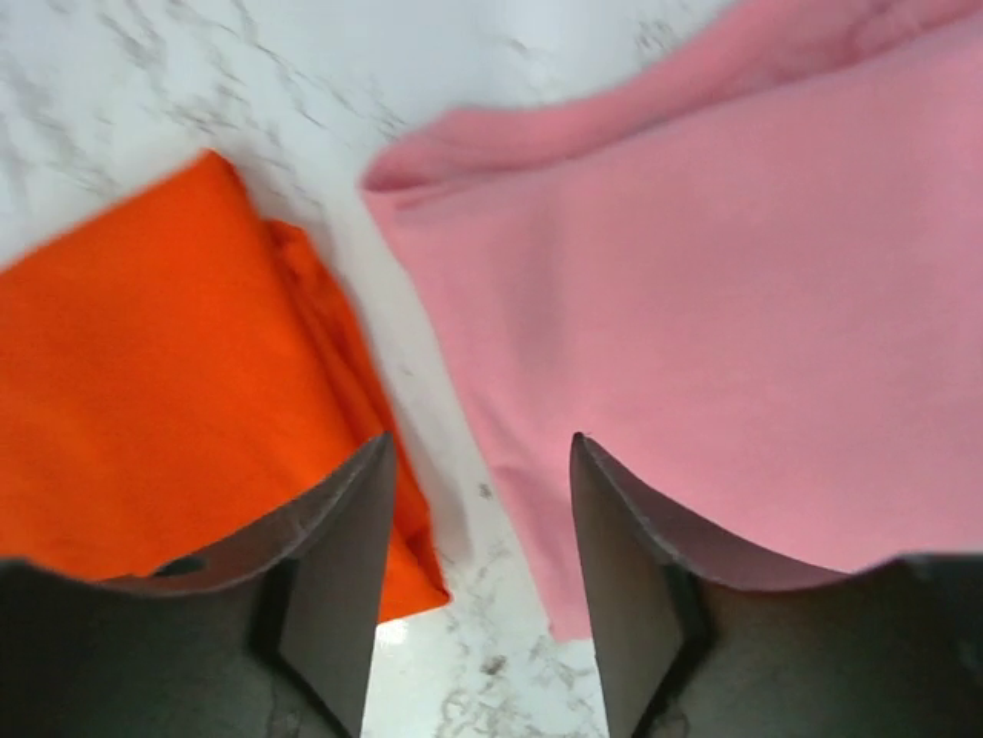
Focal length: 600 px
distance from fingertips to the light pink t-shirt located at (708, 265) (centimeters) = 13.1
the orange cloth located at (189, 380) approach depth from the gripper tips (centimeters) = 6.9
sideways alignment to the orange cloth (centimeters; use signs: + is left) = +11.5
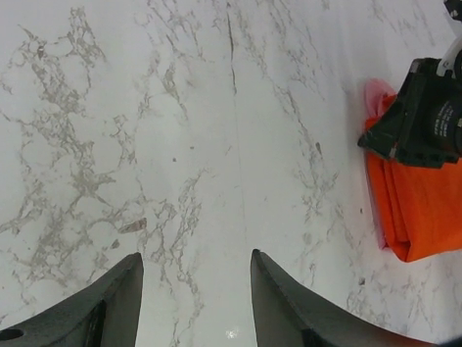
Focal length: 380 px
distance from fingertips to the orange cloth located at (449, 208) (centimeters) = 41.8
